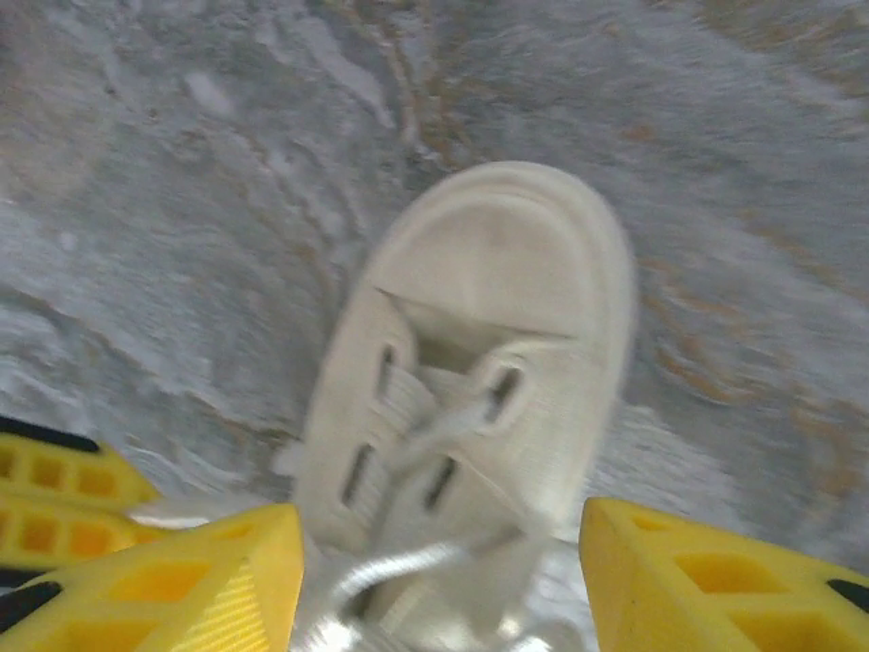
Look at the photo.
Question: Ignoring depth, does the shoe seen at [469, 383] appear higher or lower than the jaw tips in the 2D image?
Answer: The shoe seen at [469, 383] is higher in the 2D image.

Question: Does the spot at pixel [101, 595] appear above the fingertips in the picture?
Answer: No.

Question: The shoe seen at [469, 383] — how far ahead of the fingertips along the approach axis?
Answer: 5.8cm from the fingertips.

